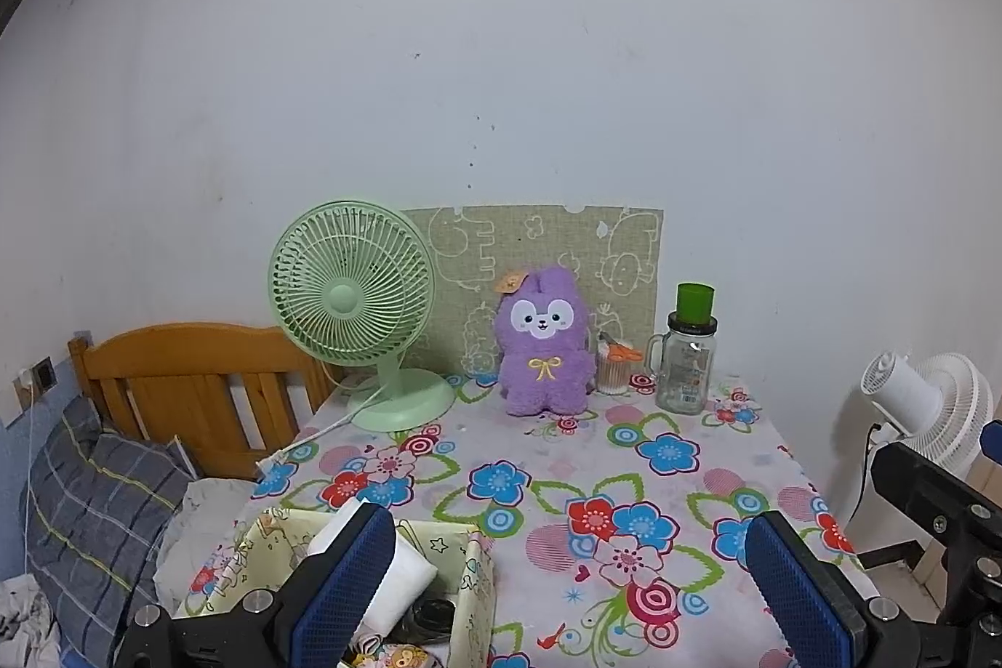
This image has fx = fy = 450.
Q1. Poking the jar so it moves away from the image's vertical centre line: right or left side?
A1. left

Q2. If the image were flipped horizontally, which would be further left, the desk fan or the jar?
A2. the jar

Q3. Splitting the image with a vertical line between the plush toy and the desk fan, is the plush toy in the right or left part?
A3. right

